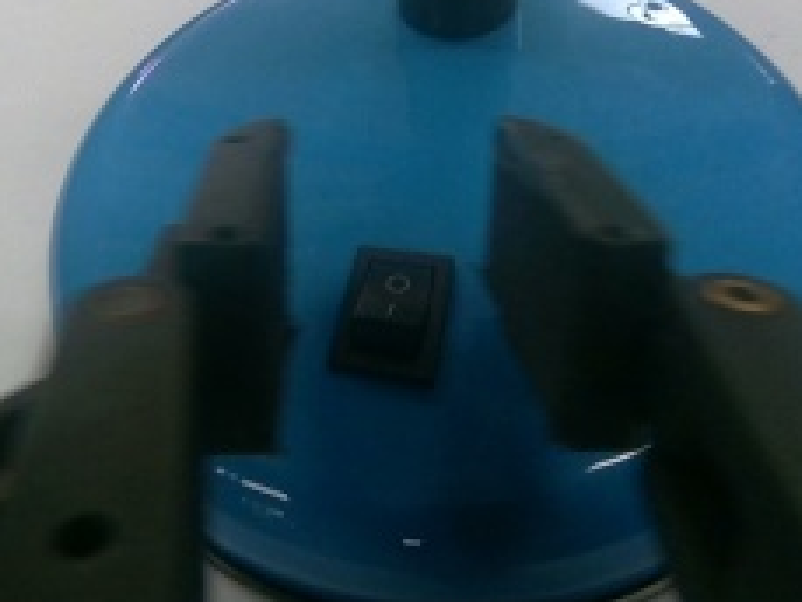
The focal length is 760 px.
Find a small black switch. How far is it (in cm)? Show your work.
Location: (390, 337)
Edge pixels: (345, 306), (442, 321)
Size in pixels = √((442 − 345)² + (321 − 306)²) = 98 px
Physical size ≈ 1.4 cm
Depth = focal length × physical size / size in pixels = 760 × 1.4 / 98 = 10.9 cm
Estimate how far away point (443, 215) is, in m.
0.124
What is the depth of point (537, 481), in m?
0.099
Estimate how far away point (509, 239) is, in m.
0.092
